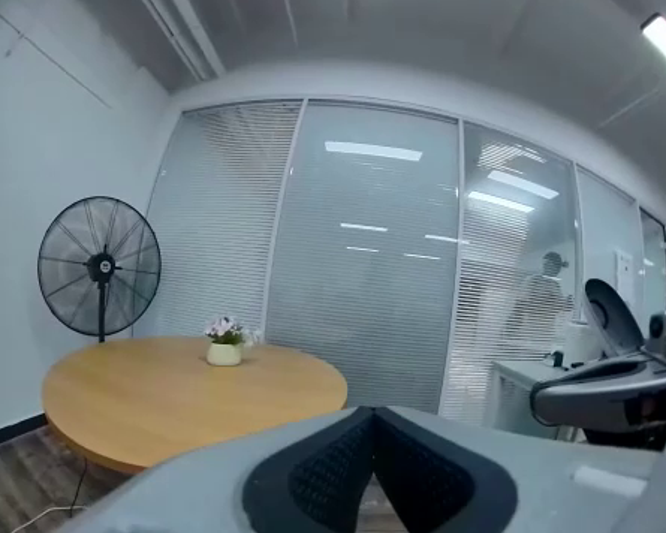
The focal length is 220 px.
shallower of pixel x=210, y=427 and pixel x=376, y=273: pixel x=210, y=427
pixel x=324, y=125/pixel x=526, y=292 farther from lens: pixel x=324, y=125
depth at pixel x=457, y=292: 3.9 ft
point-to-point distance pixel x=262, y=199–pixel x=457, y=292: 4.3 ft
true distance pixel x=526, y=292 to pixel x=466, y=116: 4.5 ft
camera depth of pixel x=262, y=199: 4.6 ft
